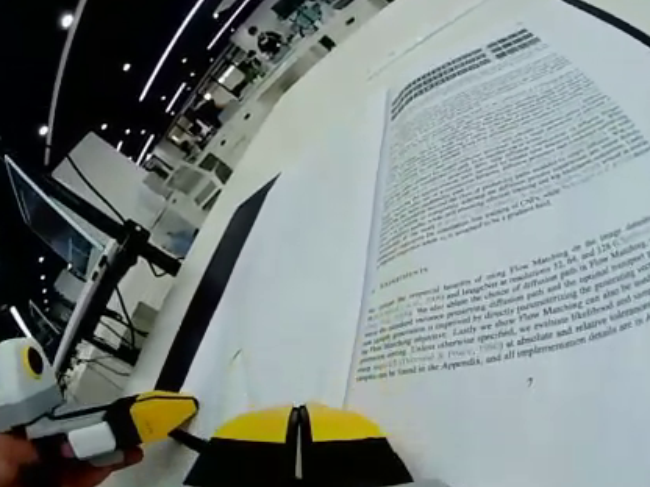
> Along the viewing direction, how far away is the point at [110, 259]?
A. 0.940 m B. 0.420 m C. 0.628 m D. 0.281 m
B. 0.420 m
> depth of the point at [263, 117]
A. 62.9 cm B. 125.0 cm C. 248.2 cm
C. 248.2 cm
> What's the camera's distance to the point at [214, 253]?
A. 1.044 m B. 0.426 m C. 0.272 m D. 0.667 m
B. 0.426 m
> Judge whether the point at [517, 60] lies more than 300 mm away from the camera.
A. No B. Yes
A. No
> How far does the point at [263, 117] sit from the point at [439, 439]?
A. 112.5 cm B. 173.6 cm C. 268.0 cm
C. 268.0 cm
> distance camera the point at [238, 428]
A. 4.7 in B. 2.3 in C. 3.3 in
C. 3.3 in
